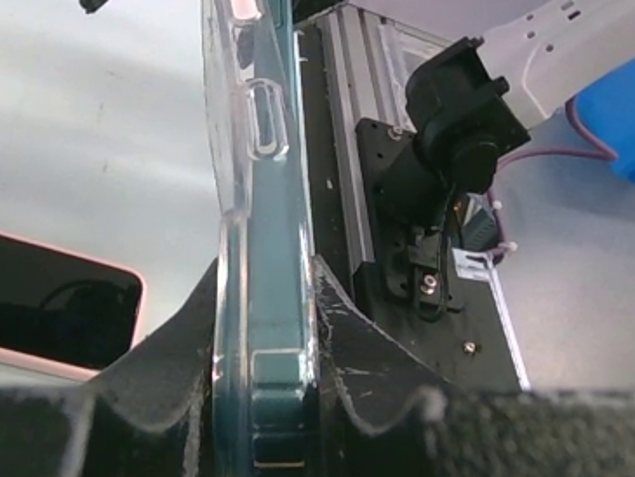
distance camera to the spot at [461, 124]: 47.5 cm
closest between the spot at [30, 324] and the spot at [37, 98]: The spot at [30, 324]
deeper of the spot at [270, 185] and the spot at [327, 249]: The spot at [327, 249]
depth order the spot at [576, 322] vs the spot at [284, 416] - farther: The spot at [576, 322]
